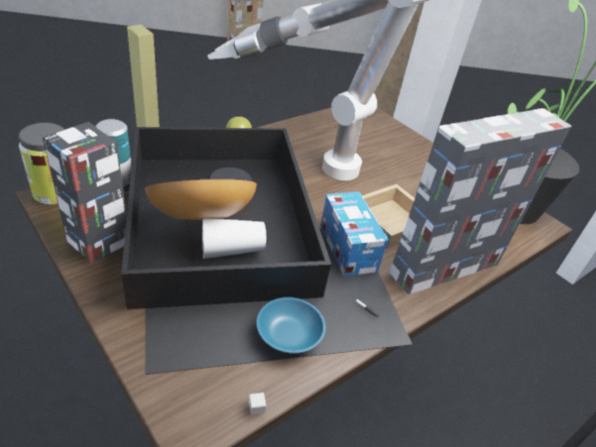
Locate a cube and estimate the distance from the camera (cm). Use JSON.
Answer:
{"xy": [257, 403], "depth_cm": 63.2}

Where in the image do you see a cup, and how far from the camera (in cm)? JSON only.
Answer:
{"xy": [231, 237], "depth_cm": 80.6}

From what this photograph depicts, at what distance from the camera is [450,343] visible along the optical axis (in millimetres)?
1839

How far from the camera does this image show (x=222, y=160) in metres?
1.07

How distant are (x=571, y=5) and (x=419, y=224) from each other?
44.0cm

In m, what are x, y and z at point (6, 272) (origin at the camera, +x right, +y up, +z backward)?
(-1.068, -0.178, -1.838)

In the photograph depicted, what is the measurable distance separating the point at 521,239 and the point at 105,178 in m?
0.76

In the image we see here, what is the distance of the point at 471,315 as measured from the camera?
6.419ft

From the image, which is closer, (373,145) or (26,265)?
(373,145)

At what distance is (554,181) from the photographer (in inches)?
36.86

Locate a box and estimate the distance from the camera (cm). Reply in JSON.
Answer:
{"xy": [474, 195], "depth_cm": 73.9}

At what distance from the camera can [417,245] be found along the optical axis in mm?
787

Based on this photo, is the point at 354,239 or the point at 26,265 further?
the point at 26,265

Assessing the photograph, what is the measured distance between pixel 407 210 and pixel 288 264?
356 mm

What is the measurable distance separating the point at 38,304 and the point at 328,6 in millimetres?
1399

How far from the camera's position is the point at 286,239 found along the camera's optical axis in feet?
2.95

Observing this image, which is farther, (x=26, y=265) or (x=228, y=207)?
(x=26, y=265)

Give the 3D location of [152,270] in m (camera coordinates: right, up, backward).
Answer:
(-0.204, -0.065, -0.705)

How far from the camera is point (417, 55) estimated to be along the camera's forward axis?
2308 millimetres

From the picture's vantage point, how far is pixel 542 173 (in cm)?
78.9
